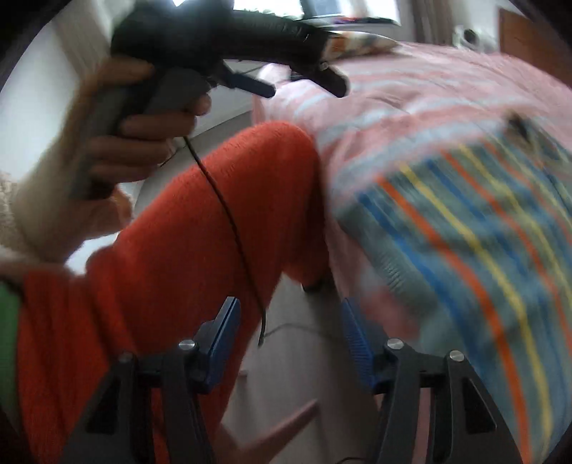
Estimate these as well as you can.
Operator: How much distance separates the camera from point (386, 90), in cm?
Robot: Around 27.0 centimeters.
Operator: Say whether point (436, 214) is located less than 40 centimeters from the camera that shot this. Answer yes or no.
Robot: Yes
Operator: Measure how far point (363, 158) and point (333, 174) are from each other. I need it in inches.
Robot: Just about 1.5 inches.
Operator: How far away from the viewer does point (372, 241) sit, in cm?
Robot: 17.8 centimeters, roughly.
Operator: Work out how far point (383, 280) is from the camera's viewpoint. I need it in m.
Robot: 0.162 meters.
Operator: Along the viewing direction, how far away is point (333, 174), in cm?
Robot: Maybe 22.3 centimeters.
